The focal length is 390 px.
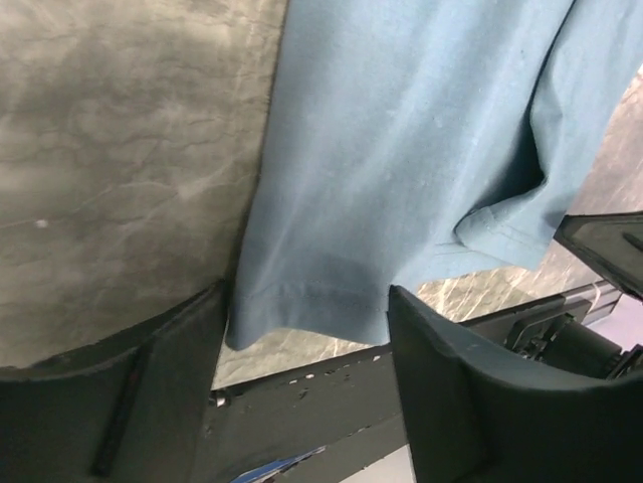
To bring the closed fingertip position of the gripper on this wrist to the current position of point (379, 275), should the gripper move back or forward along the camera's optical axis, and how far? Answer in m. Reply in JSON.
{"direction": "forward", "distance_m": 0.022}

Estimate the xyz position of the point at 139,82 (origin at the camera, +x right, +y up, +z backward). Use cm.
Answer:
(-4.8, 4.3, -10.4)

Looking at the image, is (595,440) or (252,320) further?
(252,320)

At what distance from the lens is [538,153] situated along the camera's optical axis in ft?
0.715

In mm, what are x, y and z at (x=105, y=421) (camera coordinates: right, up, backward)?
(-38, -31, -68)

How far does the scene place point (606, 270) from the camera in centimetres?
26.2

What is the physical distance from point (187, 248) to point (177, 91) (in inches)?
2.01

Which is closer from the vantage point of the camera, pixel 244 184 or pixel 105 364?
pixel 105 364

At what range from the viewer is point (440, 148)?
162mm

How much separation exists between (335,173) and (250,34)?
53 millimetres

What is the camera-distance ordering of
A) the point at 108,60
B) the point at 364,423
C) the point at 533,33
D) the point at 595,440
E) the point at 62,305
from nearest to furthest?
1. the point at 595,440
2. the point at 108,60
3. the point at 62,305
4. the point at 533,33
5. the point at 364,423

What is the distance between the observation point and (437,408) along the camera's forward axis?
0.083 m

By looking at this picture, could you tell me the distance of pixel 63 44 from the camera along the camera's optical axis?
9.1 cm

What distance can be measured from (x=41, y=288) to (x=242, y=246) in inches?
2.46

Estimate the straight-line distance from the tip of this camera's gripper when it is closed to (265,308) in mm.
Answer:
19

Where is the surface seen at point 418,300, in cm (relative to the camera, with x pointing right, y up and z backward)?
(3.0, -1.7, -12.1)

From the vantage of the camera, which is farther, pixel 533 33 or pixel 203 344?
pixel 533 33

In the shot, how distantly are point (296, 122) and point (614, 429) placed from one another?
114 millimetres

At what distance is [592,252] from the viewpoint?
25.9 centimetres

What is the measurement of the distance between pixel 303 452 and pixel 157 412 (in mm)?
178

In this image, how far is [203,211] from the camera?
132mm

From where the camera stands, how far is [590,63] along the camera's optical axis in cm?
20.7

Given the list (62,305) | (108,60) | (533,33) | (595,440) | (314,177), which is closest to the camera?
(595,440)

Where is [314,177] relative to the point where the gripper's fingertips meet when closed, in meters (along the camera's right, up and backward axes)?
(0.004, 0.041, 0.008)

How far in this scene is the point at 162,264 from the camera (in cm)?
13.2

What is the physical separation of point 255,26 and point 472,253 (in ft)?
0.594

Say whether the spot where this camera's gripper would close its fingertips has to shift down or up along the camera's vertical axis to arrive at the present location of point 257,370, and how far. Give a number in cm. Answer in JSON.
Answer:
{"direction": "down", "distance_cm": 4.2}
